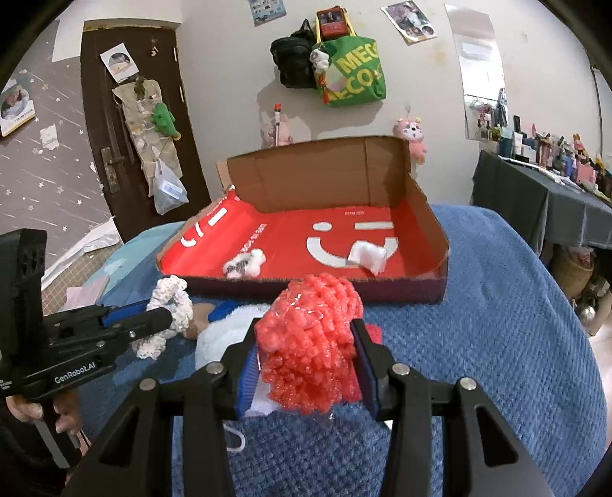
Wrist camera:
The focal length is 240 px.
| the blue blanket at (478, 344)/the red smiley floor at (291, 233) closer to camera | the blue blanket |
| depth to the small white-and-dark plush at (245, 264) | 30.5 centimeters |
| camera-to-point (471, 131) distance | 88.1 centimeters |
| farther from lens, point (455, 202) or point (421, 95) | point (455, 202) |
